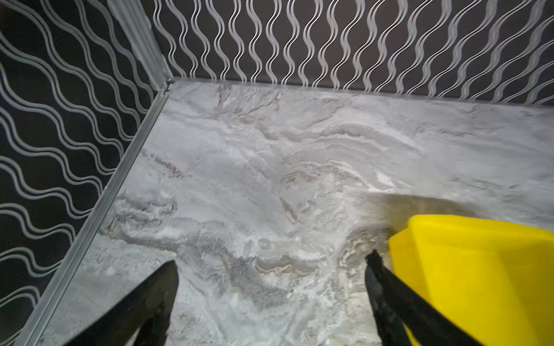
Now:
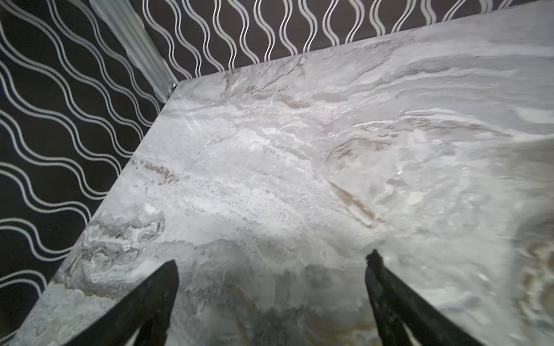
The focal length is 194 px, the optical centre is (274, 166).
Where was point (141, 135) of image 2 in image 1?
[138, 122]
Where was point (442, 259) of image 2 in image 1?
[319, 241]
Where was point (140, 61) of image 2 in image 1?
[142, 54]
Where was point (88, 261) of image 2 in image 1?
[123, 223]
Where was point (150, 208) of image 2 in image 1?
[165, 193]
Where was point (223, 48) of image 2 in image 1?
[219, 62]
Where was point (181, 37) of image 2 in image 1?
[184, 45]
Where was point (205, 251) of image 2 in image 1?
[205, 226]
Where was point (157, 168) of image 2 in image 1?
[166, 163]
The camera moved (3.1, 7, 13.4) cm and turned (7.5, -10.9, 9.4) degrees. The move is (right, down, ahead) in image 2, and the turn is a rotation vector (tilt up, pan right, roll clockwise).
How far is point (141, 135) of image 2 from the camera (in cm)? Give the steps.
Same point in image 1: (138, 122)
Lens distortion: small
Corrected for the turn = (138, 122) rotated by (-7.5, 10.9, -9.4) degrees = (186, 168)
Disparity in x = 186 − 141 = 45 px
Pixels from centre = 186 − 274 = -88 px
Depth = (focal length × move right − pixels from centre × move ahead) / disparity = (194 × 3.1 − (-88) × 13.4) / 45 = (601.4 − (-1179.2)) / 45 = 1780.6 / 45 = 39.6 cm
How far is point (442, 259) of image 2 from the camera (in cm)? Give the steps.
Same point in image 1: (319, 241)
Lens distortion: small
Corrected for the turn = (319, 241) rotated by (-7.5, 10.9, -9.4) degrees = (380, 266)
Disparity in x = 380 − 442 = -62 px
Pixels from centre = 380 − 274 = 106 px
Depth = (focal length × move right − pixels from centre × move ahead) / disparity = (194 × 3.1 − 106 × 13.4) / (-62) = (601.4 − 1420.4) / (-62) = -819 / (-62) = 13.2 cm
